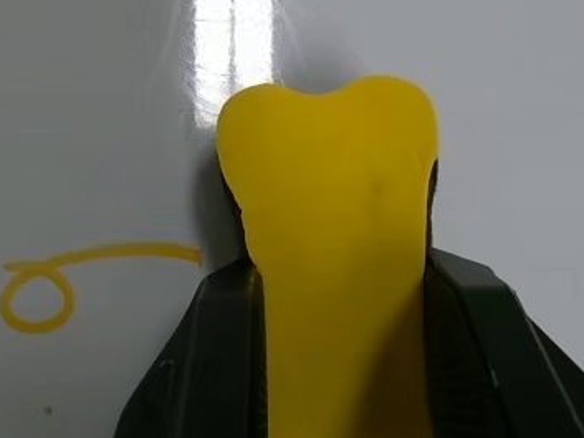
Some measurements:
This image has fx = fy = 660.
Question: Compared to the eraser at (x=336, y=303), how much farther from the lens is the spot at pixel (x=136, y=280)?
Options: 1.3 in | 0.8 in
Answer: 0.8 in

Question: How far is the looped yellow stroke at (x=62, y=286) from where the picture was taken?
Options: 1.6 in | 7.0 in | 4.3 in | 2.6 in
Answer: 4.3 in

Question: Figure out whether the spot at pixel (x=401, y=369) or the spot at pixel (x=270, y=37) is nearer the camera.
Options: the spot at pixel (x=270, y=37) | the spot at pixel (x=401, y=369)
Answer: the spot at pixel (x=401, y=369)

